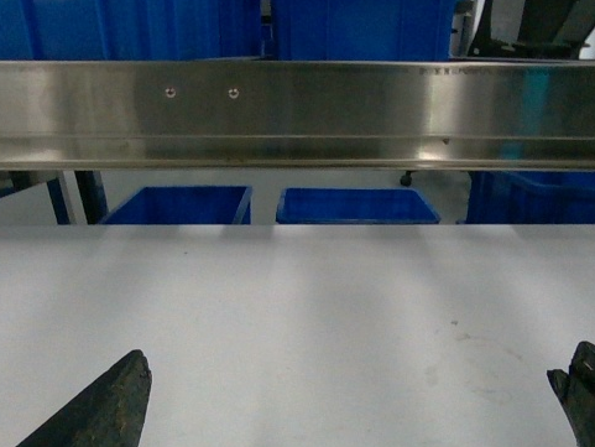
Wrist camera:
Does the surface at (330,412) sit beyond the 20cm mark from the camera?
yes
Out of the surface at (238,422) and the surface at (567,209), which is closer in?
the surface at (238,422)
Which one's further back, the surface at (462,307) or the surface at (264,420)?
the surface at (462,307)
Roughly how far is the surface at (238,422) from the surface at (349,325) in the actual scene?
13.2cm
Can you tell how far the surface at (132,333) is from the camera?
40.8cm
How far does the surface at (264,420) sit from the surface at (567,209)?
71.2cm
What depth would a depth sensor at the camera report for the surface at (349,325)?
41.5cm
